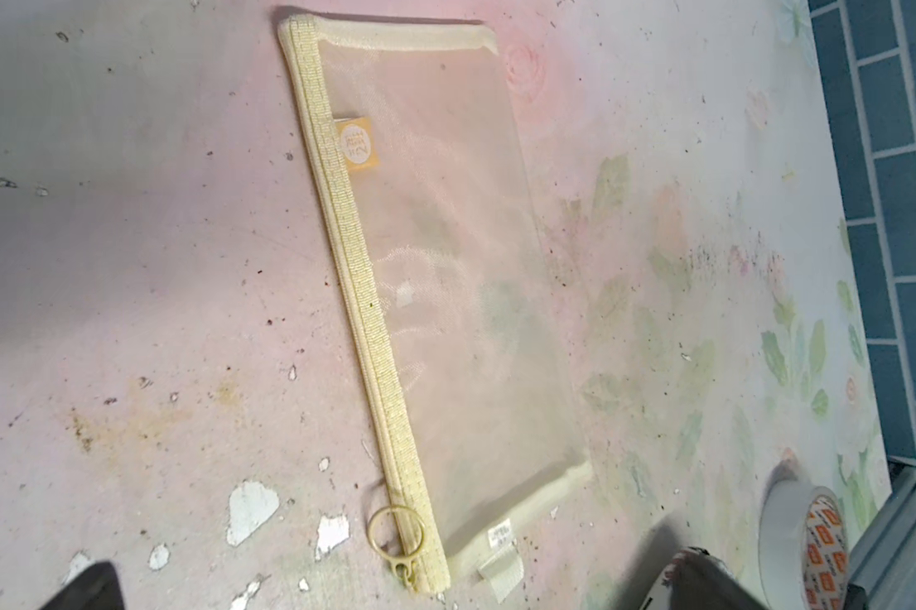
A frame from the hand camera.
Gripper aimed at the yellow pouch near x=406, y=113, within 1.2 centimetres? Yes or no?
=> no
Estimate how much forward motion is left before the fingertips draw even with the yellow pouch. Tell me briefly.
=> Roughly 19 centimetres ahead of the tips.
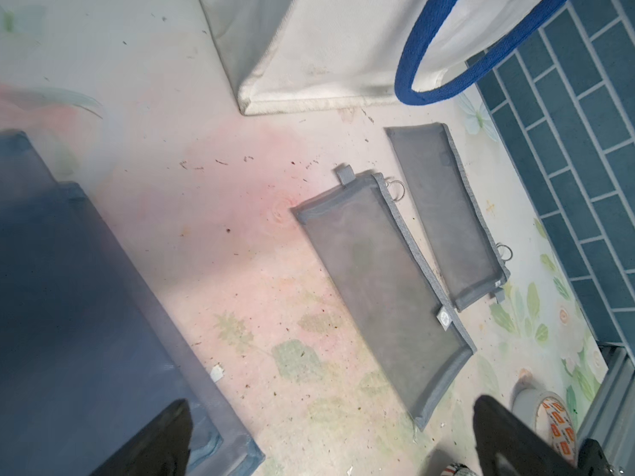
Estimate how much forward motion is left before the fingertips draw even with the canvas bag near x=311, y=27. Tell me briefly.
=> Roughly 20 centimetres ahead of the tips.
